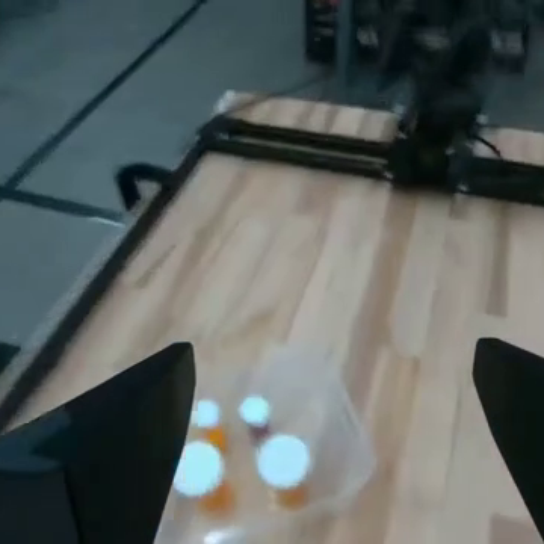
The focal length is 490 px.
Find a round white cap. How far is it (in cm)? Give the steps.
Pixel: (284, 452)
Endpoints: (284, 434), (284, 488)
Span in the image = 488 − 434 = 54 px
True span ≈ 4.4 cm
Distance from the camera = focal length × true span / span in the image = 490 × 4.4 / 54 = 39.9 cm
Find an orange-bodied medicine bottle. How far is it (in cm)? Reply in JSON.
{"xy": [200, 484], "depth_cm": 40.3}
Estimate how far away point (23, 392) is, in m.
0.54
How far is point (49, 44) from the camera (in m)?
2.94
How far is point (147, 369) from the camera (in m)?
0.09
